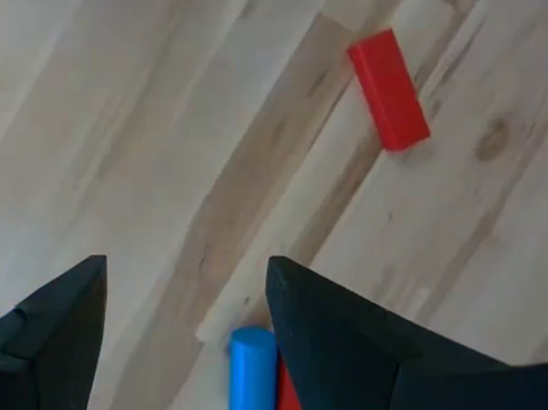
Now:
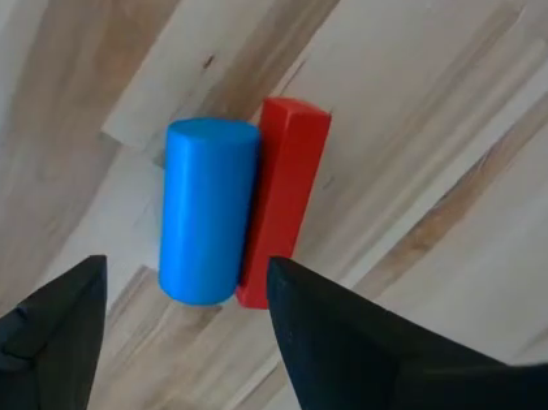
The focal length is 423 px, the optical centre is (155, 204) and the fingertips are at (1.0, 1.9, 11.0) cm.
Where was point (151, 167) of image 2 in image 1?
[221, 354]
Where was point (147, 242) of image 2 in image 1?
[220, 398]
